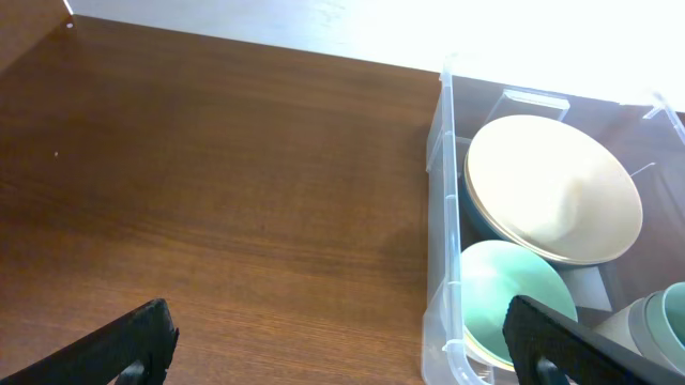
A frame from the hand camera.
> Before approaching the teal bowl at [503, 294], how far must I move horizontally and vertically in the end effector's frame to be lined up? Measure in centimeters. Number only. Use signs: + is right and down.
17.5, 19.3
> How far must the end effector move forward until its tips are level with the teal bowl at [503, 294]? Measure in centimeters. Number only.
22.0
